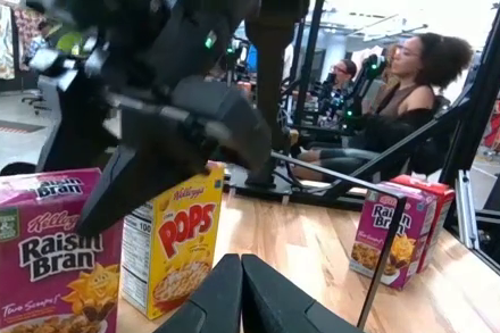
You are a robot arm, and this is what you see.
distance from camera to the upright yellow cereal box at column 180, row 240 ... 30.4 centimetres
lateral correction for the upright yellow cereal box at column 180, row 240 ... left
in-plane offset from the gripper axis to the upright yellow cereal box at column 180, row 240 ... 3.6 centimetres to the left / 7.3 centimetres down
